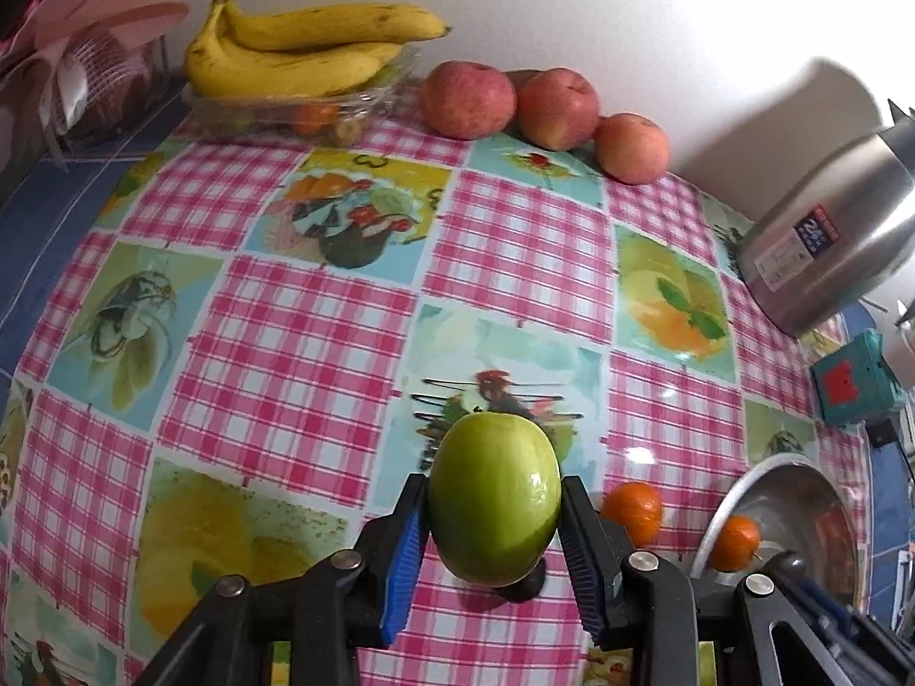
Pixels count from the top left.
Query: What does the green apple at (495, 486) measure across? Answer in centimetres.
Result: about 3.6 centimetres
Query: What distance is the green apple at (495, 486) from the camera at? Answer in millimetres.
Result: about 99 millimetres
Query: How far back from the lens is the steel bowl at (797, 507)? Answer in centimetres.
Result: about 23.4 centimetres
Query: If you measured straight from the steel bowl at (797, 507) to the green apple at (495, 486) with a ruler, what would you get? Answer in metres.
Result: about 0.287 metres
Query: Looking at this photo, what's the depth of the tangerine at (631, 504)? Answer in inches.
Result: about 7.1 inches
